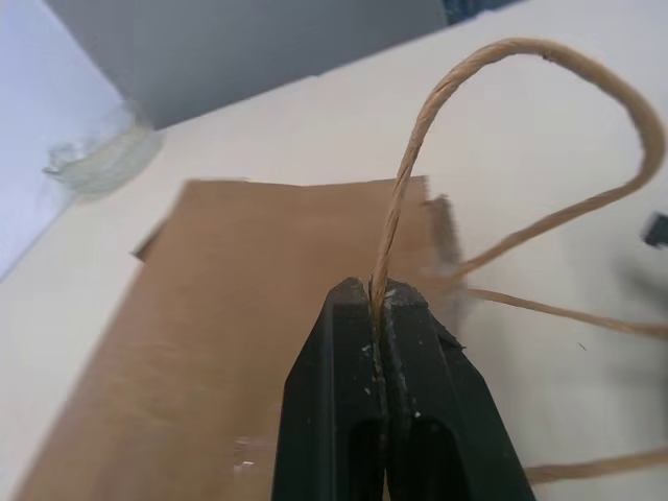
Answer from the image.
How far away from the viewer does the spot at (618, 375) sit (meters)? 0.170 m
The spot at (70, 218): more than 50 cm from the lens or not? yes
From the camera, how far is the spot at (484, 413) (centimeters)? 6.0 cm
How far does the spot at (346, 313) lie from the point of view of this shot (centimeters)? 7.5 cm
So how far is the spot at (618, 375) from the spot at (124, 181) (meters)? 0.651 m
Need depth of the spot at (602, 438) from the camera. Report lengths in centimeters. 15.8 cm
